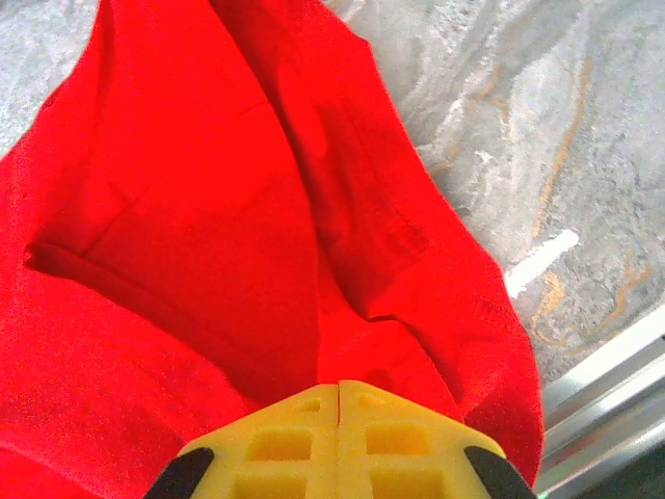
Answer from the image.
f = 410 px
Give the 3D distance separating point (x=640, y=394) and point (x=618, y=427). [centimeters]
The distance is about 1.8cm.
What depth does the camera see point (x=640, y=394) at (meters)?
It's roughly 0.173m from the lens.
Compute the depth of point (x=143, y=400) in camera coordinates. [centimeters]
Somewhere near 18.7cm.
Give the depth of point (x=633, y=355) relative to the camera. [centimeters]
It's about 16.9cm away.
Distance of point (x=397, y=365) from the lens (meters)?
Close to 0.172m.
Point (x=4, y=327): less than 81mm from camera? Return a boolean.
False
